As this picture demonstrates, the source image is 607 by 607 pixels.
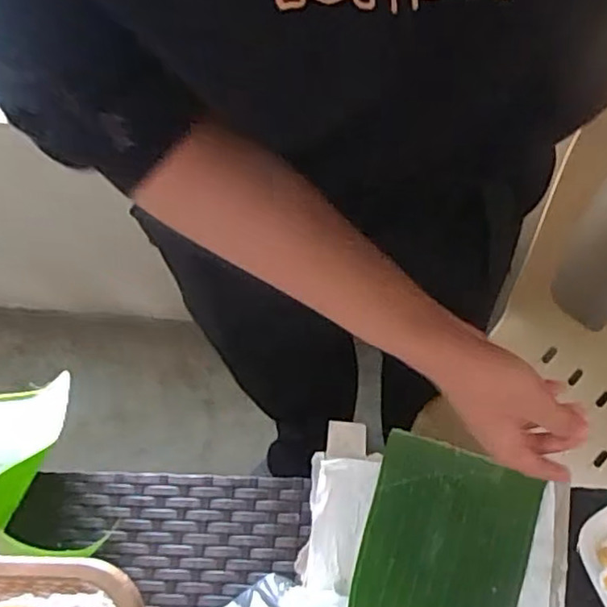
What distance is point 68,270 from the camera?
4.912ft

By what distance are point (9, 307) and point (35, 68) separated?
1199 millimetres

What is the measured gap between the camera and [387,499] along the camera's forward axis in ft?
1.630

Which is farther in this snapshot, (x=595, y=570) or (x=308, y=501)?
(x=308, y=501)

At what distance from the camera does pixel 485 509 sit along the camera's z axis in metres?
0.475

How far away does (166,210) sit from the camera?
1.266ft

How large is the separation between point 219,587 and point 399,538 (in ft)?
0.503

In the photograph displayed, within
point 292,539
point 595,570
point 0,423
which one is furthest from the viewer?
point 0,423

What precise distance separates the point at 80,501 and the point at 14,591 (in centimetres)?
15.3

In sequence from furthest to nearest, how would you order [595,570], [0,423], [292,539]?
[0,423], [292,539], [595,570]

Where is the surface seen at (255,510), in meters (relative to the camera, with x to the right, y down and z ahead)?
(-0.041, 0.179, 0.530)

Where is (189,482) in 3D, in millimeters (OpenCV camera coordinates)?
(-96, 158, 552)

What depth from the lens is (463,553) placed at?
465mm

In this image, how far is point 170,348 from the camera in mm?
1404

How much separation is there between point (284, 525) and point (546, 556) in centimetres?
22.0

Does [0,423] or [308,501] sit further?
[0,423]

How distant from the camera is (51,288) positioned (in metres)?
1.542

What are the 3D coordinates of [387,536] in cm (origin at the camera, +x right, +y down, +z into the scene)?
(6.6, 19.0, 48.3)

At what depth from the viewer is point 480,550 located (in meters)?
0.463

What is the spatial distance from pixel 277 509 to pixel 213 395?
34.69 inches

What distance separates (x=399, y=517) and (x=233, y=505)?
145 mm

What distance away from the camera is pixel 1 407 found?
2.010 feet
